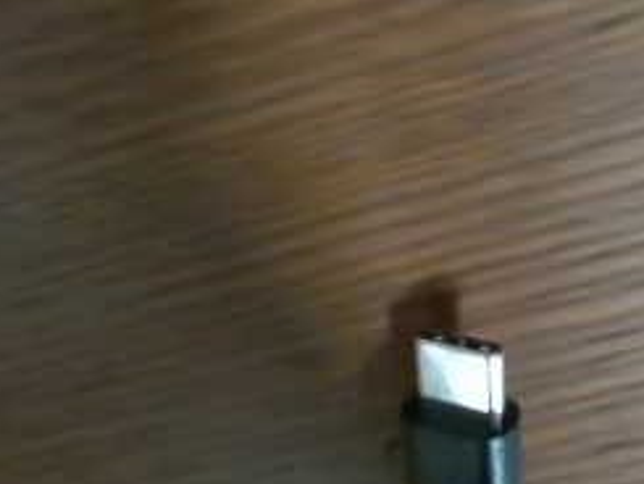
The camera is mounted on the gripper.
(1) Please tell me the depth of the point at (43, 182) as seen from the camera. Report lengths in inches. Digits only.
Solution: 3.0
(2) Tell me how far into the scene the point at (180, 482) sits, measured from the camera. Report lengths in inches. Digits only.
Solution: 3.6
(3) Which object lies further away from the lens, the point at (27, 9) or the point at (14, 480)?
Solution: point at (14, 480)
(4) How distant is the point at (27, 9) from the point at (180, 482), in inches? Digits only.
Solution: 1.9
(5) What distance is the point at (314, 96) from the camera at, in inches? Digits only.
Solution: 2.7
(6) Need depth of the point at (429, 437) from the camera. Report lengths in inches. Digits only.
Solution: 3.2
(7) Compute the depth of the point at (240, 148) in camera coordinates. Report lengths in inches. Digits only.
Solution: 2.8
